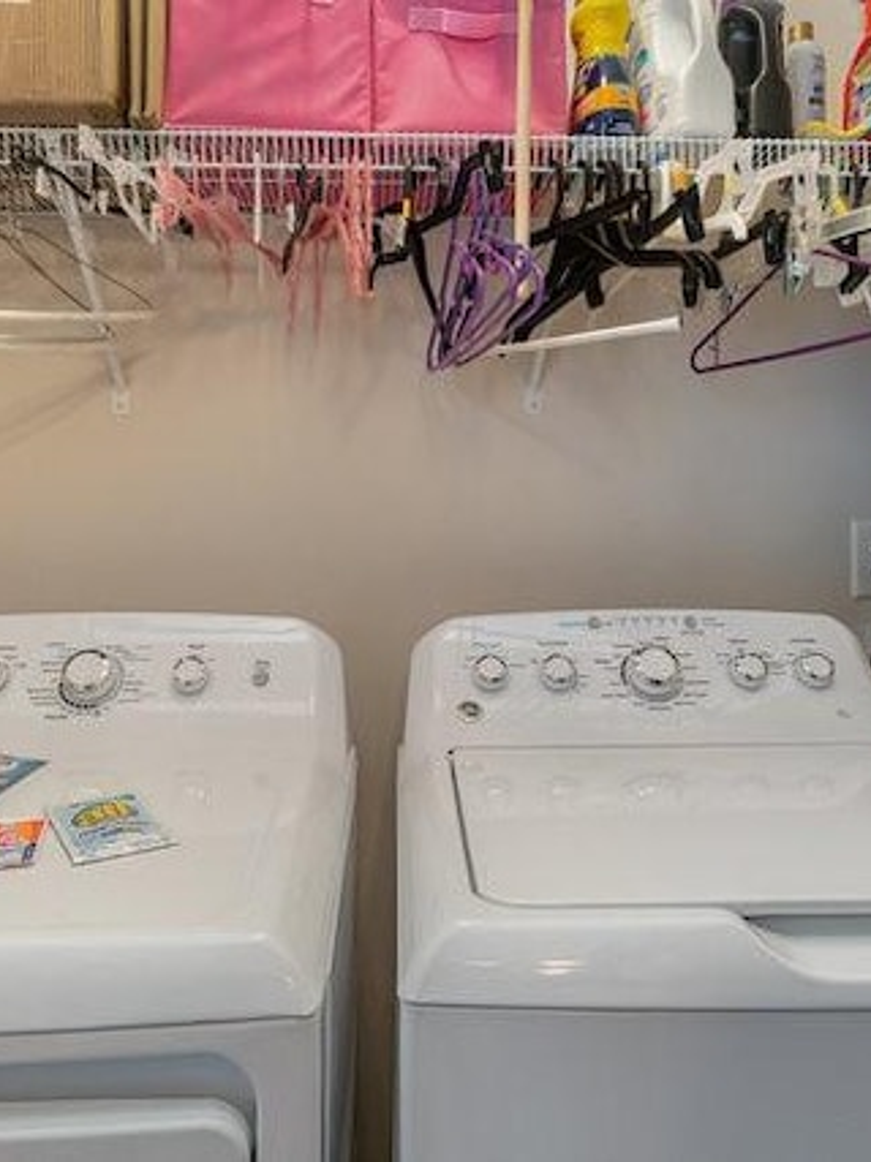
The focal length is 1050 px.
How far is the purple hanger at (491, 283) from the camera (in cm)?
146.3
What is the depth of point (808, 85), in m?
1.441
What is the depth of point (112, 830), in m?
0.928
